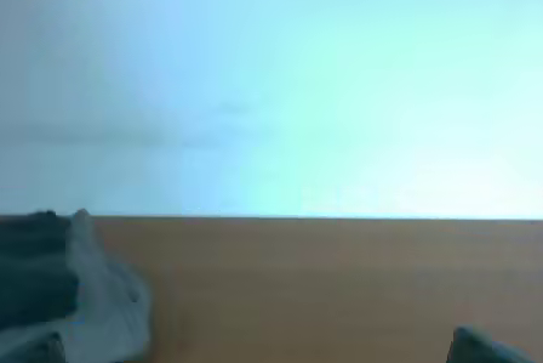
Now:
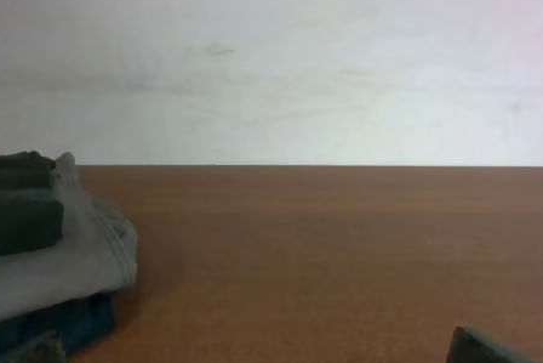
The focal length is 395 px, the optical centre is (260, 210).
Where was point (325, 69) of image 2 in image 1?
[337, 126]
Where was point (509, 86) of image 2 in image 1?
[521, 142]
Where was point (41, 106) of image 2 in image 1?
[60, 158]
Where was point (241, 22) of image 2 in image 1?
[256, 81]
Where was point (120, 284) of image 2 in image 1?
[132, 354]
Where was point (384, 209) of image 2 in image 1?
[398, 266]
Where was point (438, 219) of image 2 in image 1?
[453, 278]
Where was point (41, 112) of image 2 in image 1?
[60, 164]
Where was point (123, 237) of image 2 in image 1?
[136, 302]
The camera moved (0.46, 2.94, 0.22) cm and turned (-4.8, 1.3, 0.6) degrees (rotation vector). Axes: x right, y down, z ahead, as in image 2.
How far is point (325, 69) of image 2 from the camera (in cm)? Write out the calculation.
Match in image 1: (337, 126)
Lens distortion: small
Without the rotation = (337, 126) rotated by (4.8, -1.3, -0.6) degrees = (328, 90)
Shift in y = 90 - 69 = 21 px
Pixels from centre = 90 - 210 = -120 px
Depth = (focal length * move down - pixels from centre * move ahead) / shift = (395 * 2.94 - (-120) * 0.22) / 21 = (1161.3 - (-26.4)) / 21 = 1187.7 / 21 = 56.6 cm
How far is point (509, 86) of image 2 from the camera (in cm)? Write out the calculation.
Match in image 1: (521, 142)
Lens distortion: small
Without the rotation = (521, 142) rotated by (4.8, -1.3, -0.6) degrees = (512, 106)
Shift in y = 106 - 86 = 20 px
Pixels from centre = 106 - 210 = -104 px
Depth = (focal length * move down - pixels from centre * move ahead) / shift = (395 * 2.94 - (-104) * 0.22) / 20 = (1161.3 - (-22.88)) / 20 = 1184.18 / 20 = 59.2 cm
